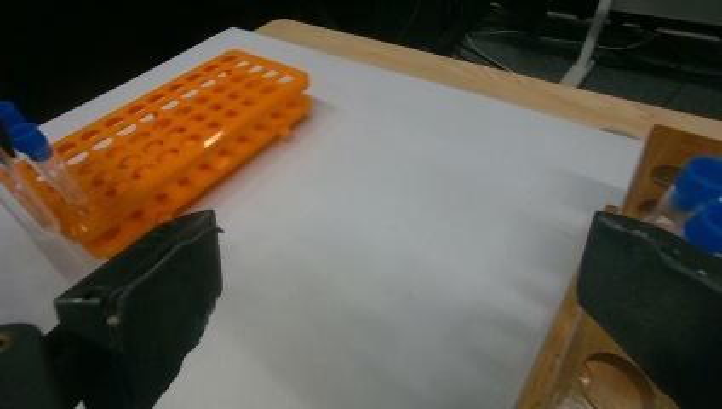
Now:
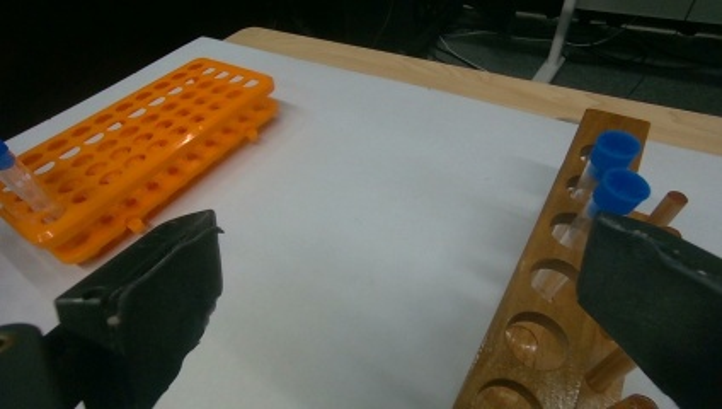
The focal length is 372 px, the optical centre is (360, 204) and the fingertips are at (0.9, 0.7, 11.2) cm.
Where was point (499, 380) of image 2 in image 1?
out of view
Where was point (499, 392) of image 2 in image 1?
out of view
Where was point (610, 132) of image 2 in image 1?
[702, 157]
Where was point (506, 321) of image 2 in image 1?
[579, 362]
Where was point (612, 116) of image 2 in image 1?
[684, 135]
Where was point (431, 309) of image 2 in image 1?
[472, 329]
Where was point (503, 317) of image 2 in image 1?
[576, 358]
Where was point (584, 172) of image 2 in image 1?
[665, 199]
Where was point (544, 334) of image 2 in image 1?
[608, 372]
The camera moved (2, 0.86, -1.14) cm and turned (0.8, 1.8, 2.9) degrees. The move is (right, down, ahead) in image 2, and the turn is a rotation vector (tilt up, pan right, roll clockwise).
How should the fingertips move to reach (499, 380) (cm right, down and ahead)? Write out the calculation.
In image 1: out of view, so can't triangulate
Depth ≈ 13.1 cm
Right of the camera = (x - centre x) * depth / focal length = (499 - 360) * 13.1 / 372 = 4.9 cm
Down from the camera = (y - centre y) * depth / focal length = (380 - 204) * 13.1 / 372 = 6.2 cm
Offset = (right, down, depth) - fingertips = (4.9, 6.2, 13.1) - (0.9, 0.7, 11.2) = (4.0, 5.5, 1.9) cm
Would the fingertips close on that exact spot? no
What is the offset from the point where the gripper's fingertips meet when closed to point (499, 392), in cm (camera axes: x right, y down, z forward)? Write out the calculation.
In image 1: out of view, so can't triangulate
Depth ≈ 12.9 cm
Right of the camera = (x - centre x) * depth / focal length = (499 - 360) * 12.9 / 372 = 4.8 cm
Down from the camera = (y - centre y) * depth / focal length = (392 - 204) * 12.9 / 372 = 6.5 cm
Offset = (right, down, depth) - fingertips = (4.8, 6.5, 12.9) - (0.9, 0.7, 11.2) = (3.9, 5.8, 1.7) cm
Would the fingertips close on that exact spot? no
